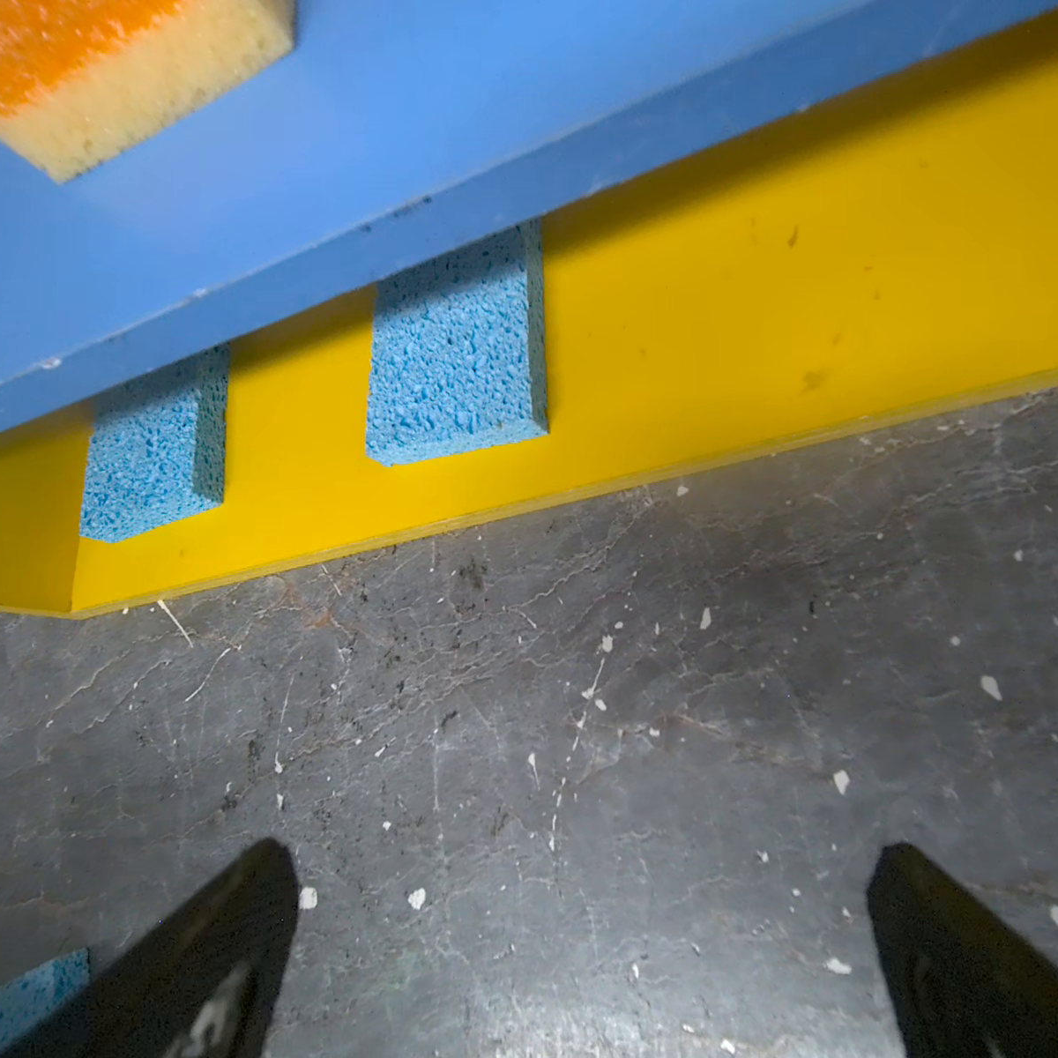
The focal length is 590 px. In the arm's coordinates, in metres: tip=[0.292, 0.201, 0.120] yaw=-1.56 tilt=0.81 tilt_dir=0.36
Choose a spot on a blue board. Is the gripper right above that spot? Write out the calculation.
Blue board: at (437, 119)
Going straight down, the gripper lands at: (709, 794)
Gap right in the picture ≈ -0.016 m
Gap up in the picture ≈ 0.111 m
Picture right, in the arm's axes = (cos(yaw), sin(yaw)) = (cos(-1.56), sin(-1.56)) = (0.011, -1.000)
Picture up, in the arm's axes = (-sin(yaw), cos(yaw)) = (1.000, 0.011)
Move = gap right × picture right + gap up × picture up = -0.016 × (0.011, -1.000) + 0.111 × (1.000, 0.011) = (0.111, 0.017) m
Goal = tip + move = (0.292, 0.201) + (0.111, 0.017) = (0.403, 0.218) m
Distance to move = √(0.111² + 0.017²) = 0.112 m
Lined up (within 0.02 m)? 0.112 ≥ 0.02, so no
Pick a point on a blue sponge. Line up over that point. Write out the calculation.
Blue sponge: at (460, 310)
Going straight down, the gripper lands at: (709, 794)
Gap right in the picture ≈ -0.086 m
Gap up in the picture ≈ 0.168 m
Picture right, in the arm's axes = (cos(yaw), sin(yaw)) = (cos(-1.56), sin(-1.56)) = (0.011, -1.000)
Picture up, in the arm's axes = (-sin(yaw), cos(yaw)) = (1.000, 0.011)
Move = gap right × picture right + gap up × picture up = -0.086 × (0.011, -1.000) + 0.168 × (1.000, 0.011) = (0.167, 0.088) m
Goal = tip + move = (0.292, 0.201) + (0.167, 0.088) = (0.459, 0.289) m
Distance to move = √(0.167² + 0.088²) = 0.189 m
Lined up before the move (within 0.02 m)? 0.189 ≥ 0.02, so no
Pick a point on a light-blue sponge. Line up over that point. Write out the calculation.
Light-blue sponge: at (55, 979)
Going straight down, the gripper lands at: (709, 794)
Gap right in the picture ≈ -0.297 m
Gap up in the picture ≈ -0.086 m
Picture right, in the arm's axes = (cos(yaw), sin(yaw)) = (cos(-1.56), sin(-1.56)) = (0.011, -1.000)
Picture up, in the arm's axes = (-sin(yaw), cos(yaw)) = (1.000, 0.011)
Move = gap right × picture right + gap up × picture up = -0.297 × (0.011, -1.000) + (-0.086) × (1.000, 0.011) = (-0.089, 0.296) m
Goal = tip + move = (0.292, 0.201) + (-0.089, 0.296) = (0.203, 0.497) m
Distance to move = √((-0.089)² + 0.296²) = 0.309 m
Lined up before the move (within 0.02 m)? 0.309 ≥ 0.02, so no
